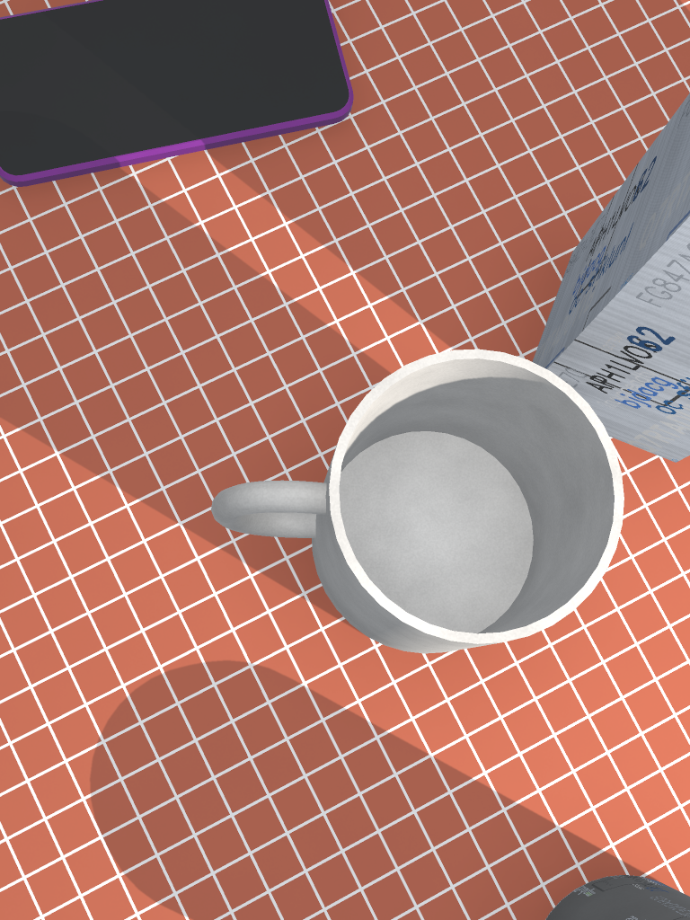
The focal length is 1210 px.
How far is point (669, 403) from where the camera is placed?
42.3 cm

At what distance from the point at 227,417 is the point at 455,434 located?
90 mm

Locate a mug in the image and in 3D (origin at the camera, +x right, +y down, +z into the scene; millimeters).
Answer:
[454,504], at (43, 17, 472)

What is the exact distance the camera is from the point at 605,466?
37.1 cm

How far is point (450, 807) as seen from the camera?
454 millimetres

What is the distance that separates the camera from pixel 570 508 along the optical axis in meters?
0.415

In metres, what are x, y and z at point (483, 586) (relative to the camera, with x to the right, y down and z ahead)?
(0.054, 0.049, 0.467)

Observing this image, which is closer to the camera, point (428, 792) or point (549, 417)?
point (549, 417)

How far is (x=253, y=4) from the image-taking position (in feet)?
1.639

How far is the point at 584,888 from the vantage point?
44.4cm

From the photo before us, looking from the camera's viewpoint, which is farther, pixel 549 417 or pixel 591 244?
pixel 591 244

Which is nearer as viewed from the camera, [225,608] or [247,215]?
[225,608]

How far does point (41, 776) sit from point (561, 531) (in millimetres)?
211

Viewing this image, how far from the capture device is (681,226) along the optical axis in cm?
30.0

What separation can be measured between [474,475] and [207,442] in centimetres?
10.6

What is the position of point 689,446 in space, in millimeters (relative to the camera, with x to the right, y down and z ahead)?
(131, -5, 460)

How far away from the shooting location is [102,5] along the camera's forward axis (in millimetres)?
494

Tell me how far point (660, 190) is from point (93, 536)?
245 mm
